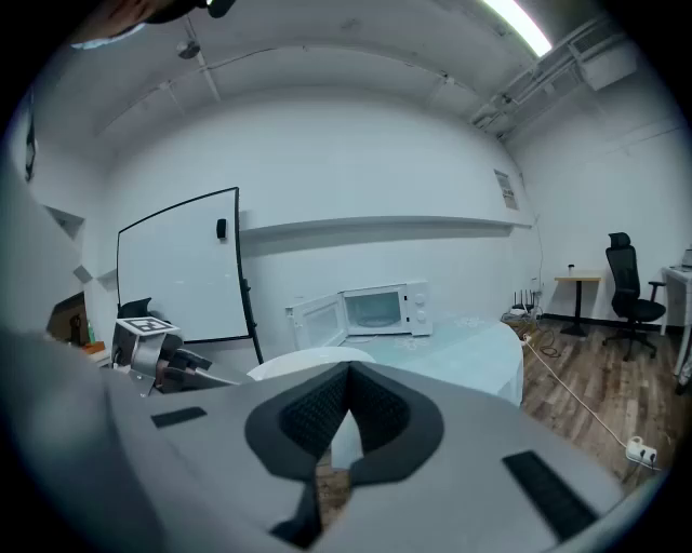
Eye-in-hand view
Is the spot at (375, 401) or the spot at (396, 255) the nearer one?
The closer one is the spot at (375, 401).
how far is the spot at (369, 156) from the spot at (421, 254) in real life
Around 944 mm, point to point.
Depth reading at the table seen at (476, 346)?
It's 519 mm away.
